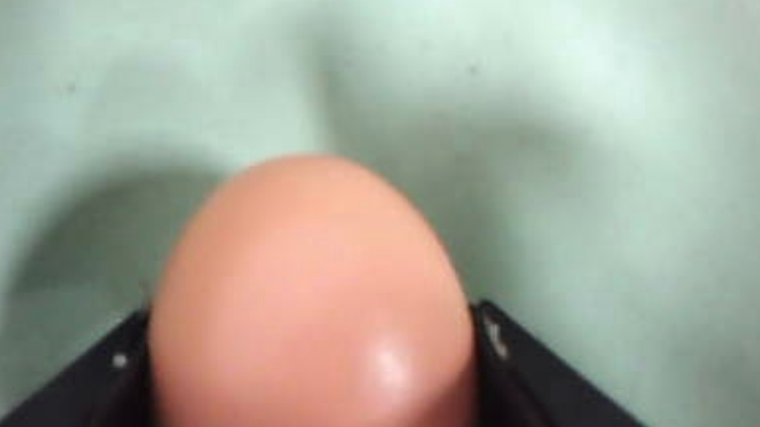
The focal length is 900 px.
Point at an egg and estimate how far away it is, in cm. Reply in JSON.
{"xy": [311, 325], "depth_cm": 10.4}
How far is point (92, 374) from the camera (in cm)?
10.4
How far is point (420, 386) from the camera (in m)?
0.105
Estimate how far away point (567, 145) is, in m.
0.131
